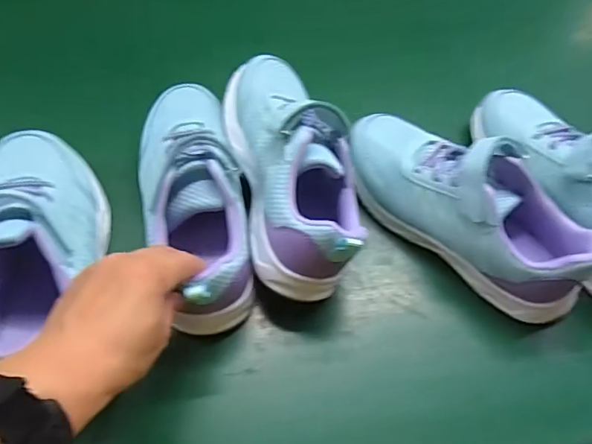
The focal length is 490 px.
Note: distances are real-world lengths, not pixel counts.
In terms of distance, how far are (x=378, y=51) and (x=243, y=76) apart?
0.666 metres

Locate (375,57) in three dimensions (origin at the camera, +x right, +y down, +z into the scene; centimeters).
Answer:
(17.0, -35.2, 104.9)

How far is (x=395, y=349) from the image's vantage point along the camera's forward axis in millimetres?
400

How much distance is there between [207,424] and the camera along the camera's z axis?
0.364m

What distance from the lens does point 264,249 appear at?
380 mm

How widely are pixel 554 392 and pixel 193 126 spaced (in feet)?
1.217

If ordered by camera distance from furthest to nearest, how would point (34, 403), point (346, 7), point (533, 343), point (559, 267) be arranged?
1. point (346, 7)
2. point (533, 343)
3. point (559, 267)
4. point (34, 403)

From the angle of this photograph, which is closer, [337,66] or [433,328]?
[433,328]

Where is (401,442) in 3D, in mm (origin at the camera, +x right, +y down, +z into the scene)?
(82, 171, 378)

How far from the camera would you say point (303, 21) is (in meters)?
1.022

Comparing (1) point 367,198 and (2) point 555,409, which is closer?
(2) point 555,409

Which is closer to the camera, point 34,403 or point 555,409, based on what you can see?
point 34,403

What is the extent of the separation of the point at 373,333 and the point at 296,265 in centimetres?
9.1

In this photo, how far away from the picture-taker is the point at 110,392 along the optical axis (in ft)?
0.823

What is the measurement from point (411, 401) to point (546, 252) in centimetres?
17.1

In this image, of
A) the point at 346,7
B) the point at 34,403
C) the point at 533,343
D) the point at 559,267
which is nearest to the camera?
the point at 34,403

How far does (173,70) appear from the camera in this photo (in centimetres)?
101.2

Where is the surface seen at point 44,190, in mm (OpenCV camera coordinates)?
(-196, -25, 381)

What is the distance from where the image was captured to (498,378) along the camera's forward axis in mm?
397

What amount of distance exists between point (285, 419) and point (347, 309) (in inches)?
3.91

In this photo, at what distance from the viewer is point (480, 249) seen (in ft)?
1.274

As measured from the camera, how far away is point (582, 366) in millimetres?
390

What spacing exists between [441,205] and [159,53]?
781mm
